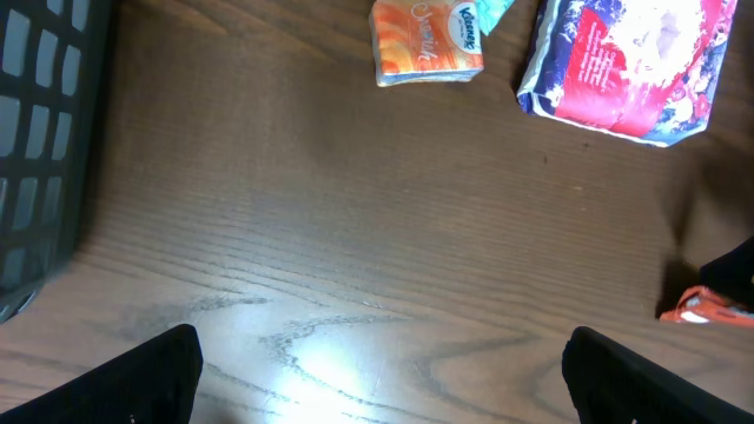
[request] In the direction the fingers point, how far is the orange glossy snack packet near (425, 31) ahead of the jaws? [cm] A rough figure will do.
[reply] 21 cm
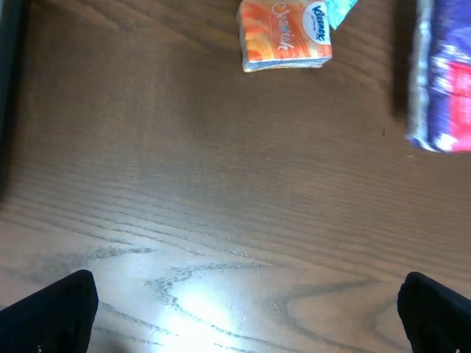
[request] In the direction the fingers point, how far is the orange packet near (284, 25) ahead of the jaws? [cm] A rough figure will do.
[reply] 21 cm
